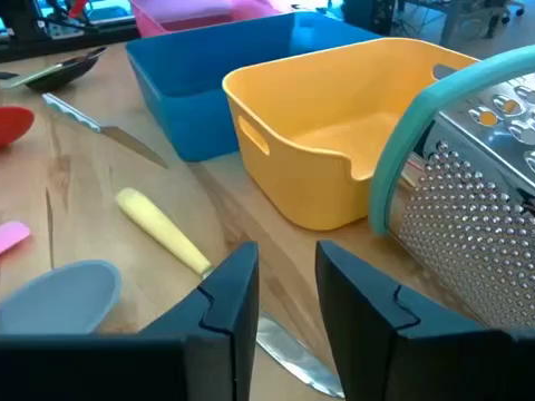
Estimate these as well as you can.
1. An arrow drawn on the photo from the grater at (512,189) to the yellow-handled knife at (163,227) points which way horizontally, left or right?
left
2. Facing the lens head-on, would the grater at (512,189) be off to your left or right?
left
